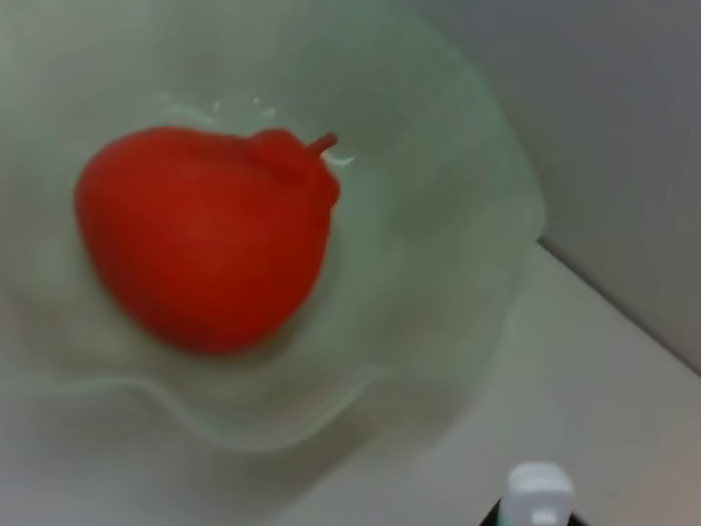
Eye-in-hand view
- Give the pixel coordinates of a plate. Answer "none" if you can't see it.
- (479, 140)
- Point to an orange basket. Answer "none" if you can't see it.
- none
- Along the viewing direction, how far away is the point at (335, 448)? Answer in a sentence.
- The distance between the camera and the point at (335, 448) comes out to 0.36 m.
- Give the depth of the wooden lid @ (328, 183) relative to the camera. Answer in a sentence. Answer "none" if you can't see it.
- none
